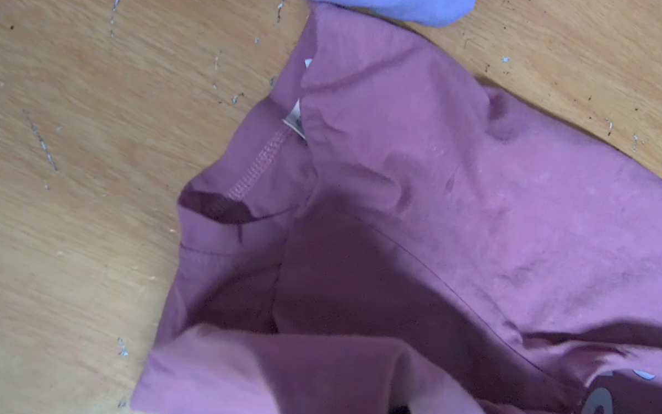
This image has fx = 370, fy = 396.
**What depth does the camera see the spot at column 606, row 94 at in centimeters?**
24.4

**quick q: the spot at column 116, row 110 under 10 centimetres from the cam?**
no

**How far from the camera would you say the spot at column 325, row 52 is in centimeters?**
20.8

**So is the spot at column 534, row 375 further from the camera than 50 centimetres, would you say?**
no

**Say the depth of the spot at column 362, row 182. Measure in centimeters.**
20.6

